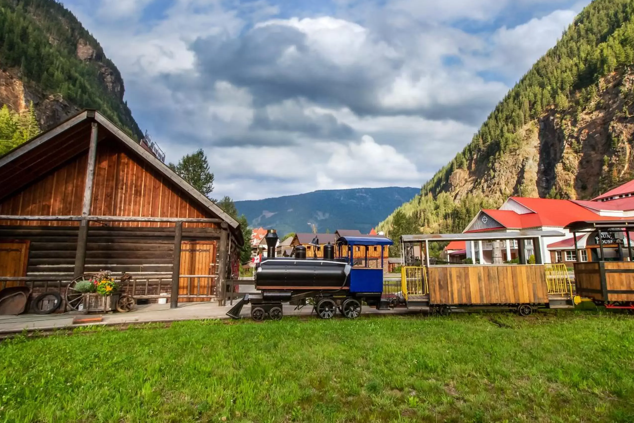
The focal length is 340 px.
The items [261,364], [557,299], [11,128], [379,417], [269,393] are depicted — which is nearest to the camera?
[379,417]

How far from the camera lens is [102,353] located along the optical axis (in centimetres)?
774

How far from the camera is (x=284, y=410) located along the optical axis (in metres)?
4.94

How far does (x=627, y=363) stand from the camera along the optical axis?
6697mm

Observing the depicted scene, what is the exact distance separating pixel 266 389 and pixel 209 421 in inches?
45.9

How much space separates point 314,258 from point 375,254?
2.50m

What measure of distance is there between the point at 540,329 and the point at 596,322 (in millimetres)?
2769

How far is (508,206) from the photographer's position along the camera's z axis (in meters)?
59.4

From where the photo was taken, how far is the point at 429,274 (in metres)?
13.4

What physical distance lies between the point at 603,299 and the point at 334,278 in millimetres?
10753

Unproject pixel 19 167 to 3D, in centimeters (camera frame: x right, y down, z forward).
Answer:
(-1276, -190, 1514)

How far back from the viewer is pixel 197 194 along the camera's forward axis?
1652 centimetres

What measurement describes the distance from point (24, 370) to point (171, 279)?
9705 mm

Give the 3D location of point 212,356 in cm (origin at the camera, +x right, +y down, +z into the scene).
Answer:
(-225, 313, 750)

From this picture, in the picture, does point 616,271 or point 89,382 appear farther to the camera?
point 616,271

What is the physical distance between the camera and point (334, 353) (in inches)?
304

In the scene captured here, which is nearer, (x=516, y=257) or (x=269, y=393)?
(x=269, y=393)

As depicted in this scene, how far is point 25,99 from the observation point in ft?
254

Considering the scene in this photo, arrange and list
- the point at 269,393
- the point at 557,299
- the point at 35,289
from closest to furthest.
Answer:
the point at 269,393 → the point at 557,299 → the point at 35,289

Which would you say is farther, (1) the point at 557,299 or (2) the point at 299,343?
(1) the point at 557,299

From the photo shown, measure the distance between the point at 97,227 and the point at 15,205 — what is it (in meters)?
3.44

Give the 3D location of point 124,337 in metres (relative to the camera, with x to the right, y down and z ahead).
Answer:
(-5.26, 3.44, 9.59)

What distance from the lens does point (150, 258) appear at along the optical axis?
57.2 ft
